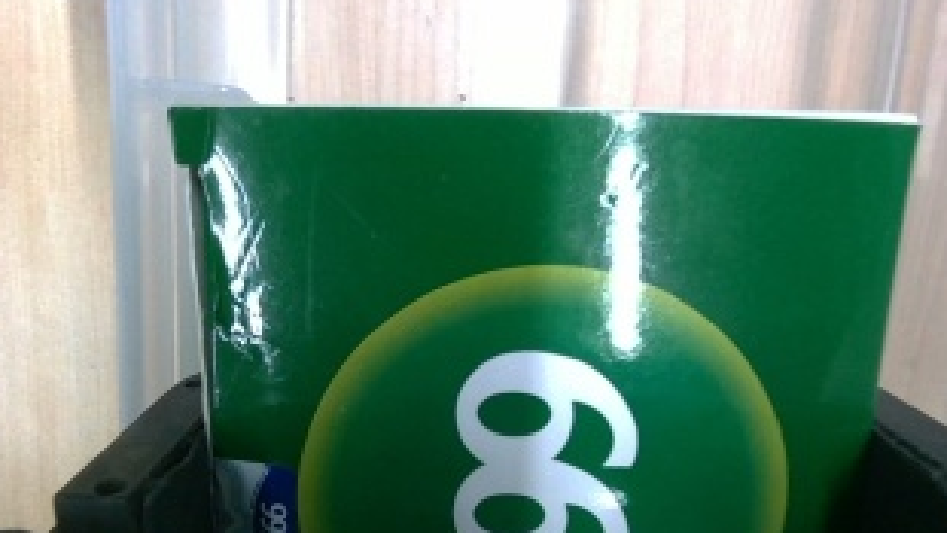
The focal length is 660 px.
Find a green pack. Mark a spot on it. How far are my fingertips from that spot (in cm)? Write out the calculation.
Where the fingertips would meet: at (507, 394), depth ≈ 11.2 cm
Green pack: at (543, 303), depth ≈ 6.9 cm
Forward = object depth − fingertip depth = 6.9 − 11.2 = -4.3 cm
Right of the fingertips ≈ 0.0 cm
Down from the fingertips ≈ -1.2 cm
Straight-line distance = √(forward² + right² + down²) = √((-4.3)² + 0.0² + (-1.2)²) = 4.5 cm
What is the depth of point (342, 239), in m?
0.068
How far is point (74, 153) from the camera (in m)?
0.175
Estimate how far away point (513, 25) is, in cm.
18.0
